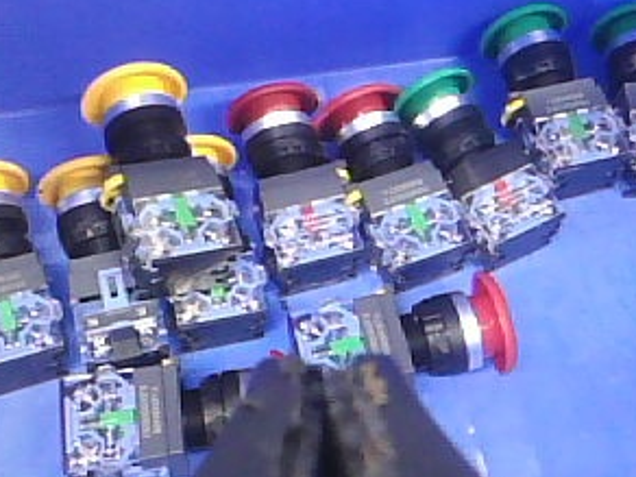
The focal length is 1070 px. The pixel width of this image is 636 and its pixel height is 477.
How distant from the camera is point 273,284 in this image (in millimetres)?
407

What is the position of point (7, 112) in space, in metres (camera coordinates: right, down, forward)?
(-0.126, -0.052, 0.434)

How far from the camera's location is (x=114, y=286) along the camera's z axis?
37.4 cm

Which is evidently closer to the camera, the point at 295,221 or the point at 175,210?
the point at 175,210

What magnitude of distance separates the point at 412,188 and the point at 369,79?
7.4 cm

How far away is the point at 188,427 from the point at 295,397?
0.867 feet

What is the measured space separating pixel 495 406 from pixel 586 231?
8.5 centimetres

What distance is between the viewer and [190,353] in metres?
0.39

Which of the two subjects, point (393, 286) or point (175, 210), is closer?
point (175, 210)

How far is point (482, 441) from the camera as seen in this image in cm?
38.7

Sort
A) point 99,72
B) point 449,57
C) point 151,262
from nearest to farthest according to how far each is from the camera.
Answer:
point 151,262 → point 99,72 → point 449,57

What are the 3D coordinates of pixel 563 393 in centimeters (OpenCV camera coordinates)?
(9.0, 5.7, 39.7)

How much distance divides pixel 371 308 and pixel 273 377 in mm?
270

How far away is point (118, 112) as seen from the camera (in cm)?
37.9

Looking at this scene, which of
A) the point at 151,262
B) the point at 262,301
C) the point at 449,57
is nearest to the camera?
the point at 151,262

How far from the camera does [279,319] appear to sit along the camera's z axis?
0.40m

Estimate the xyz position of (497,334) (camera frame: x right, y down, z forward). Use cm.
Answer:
(6.3, 3.4, 37.8)

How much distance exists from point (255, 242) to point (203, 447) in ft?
0.27

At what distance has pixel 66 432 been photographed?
0.36m

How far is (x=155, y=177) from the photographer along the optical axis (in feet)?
1.19

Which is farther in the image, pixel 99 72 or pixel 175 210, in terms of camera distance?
pixel 99 72

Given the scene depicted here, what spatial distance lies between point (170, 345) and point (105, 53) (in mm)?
119

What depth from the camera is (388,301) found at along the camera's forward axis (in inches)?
15.11
